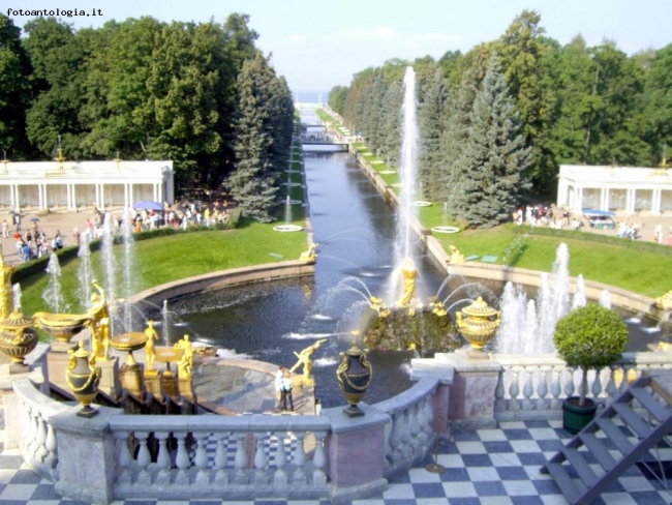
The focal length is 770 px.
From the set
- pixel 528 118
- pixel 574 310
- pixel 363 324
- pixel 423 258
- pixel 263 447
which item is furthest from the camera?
pixel 528 118

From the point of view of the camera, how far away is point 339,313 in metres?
30.7

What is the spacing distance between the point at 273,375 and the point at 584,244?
24163 millimetres

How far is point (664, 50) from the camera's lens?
63625 mm

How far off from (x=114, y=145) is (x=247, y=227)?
1379 cm

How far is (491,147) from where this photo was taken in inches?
1779

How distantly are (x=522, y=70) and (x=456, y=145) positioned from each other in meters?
6.30

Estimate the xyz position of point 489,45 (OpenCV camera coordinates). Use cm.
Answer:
(1027, -1386, 5125)

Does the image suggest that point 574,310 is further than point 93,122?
No

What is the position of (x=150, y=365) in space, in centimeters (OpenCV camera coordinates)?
(-429, 262, 1770)

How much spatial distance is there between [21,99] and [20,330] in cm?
5046

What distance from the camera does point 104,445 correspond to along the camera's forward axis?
8.46m

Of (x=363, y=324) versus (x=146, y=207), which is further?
(x=146, y=207)

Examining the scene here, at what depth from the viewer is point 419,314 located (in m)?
26.6

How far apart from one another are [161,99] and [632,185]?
103ft

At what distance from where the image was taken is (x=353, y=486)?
877 centimetres

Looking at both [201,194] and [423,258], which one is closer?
[423,258]

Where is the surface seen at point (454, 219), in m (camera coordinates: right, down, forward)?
(7.40, -2.03, 47.88)

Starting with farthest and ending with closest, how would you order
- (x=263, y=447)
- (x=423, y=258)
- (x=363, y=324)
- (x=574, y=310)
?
(x=423, y=258), (x=363, y=324), (x=574, y=310), (x=263, y=447)

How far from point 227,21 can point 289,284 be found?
47.5 metres

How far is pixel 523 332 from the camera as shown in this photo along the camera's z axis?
28.2 m

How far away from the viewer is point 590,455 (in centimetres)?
991

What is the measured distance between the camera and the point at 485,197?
45188mm
